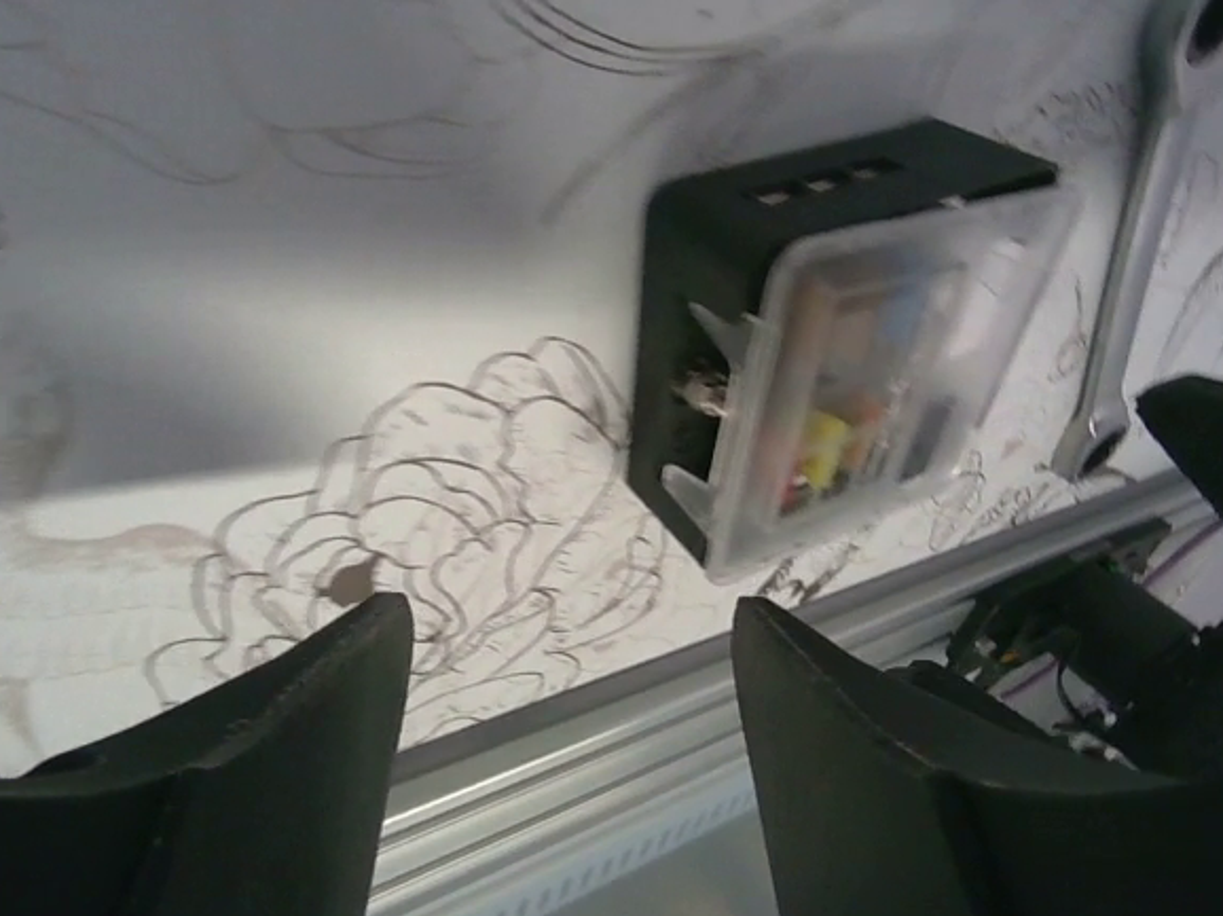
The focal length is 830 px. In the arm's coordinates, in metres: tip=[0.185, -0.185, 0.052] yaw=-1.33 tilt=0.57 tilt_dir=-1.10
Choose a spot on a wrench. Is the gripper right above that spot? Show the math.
Wrench: at (1196, 41)
Spot straight below the gripper: (432, 464)
Gap right in the image: about 0.223 m
Gap up in the image: about 0.056 m
Image right, in the arm's axes = (cos(yaw), sin(yaw)) = (cos(-1.33), sin(-1.33)) = (0.238, -0.971)
Image up, in the arm's axes = (-sin(yaw), cos(yaw)) = (0.971, 0.238)
Move = gap right * image right + gap up * image up = 0.223 * (0.238, -0.971) + 0.056 * (0.971, 0.238) = (0.107, -0.203) m
Target = tip + move = (0.185, -0.185) + (0.107, -0.203) = (0.292, -0.388) m
Length of the move = sqrt(0.107^2 + (-0.203)^2) = 0.229 m
Lined up (within 0.02 m)? 0.229 >= 0.02, so no
